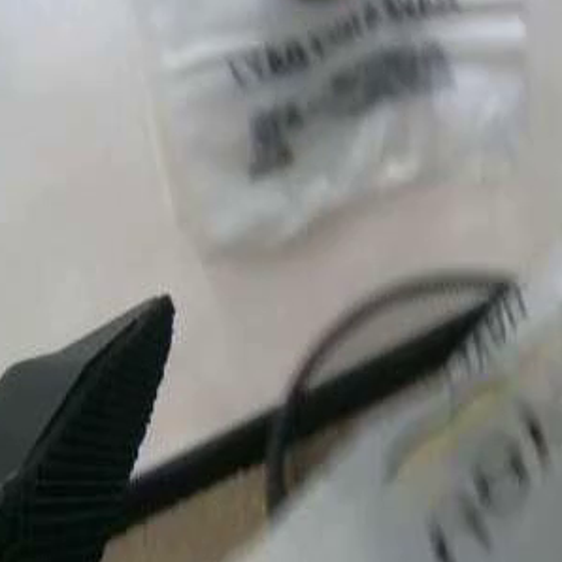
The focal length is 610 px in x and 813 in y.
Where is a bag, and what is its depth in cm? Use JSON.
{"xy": [332, 2], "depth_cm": 47.2}
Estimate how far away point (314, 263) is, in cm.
60.5
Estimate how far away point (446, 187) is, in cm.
63.6
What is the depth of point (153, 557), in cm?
63.0
